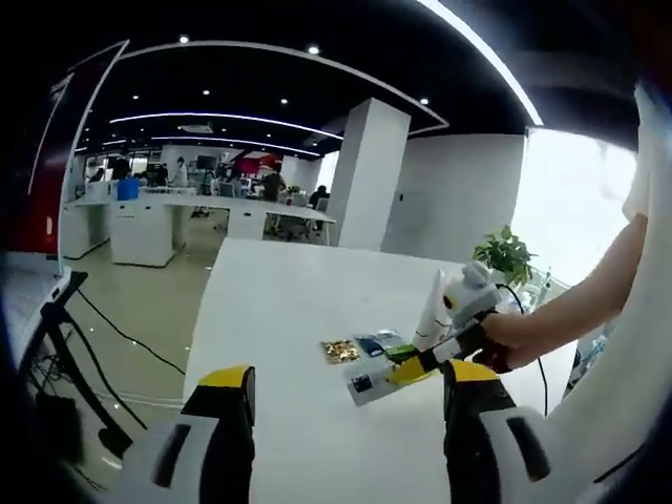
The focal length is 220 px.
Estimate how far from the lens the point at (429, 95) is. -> 2.14 metres
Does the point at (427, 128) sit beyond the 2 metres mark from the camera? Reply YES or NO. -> YES
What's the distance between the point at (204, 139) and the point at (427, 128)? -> 5.46 metres
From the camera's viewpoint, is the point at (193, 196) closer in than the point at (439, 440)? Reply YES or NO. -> NO
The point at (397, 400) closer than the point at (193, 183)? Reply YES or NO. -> YES
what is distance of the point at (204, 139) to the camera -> 4.32 metres
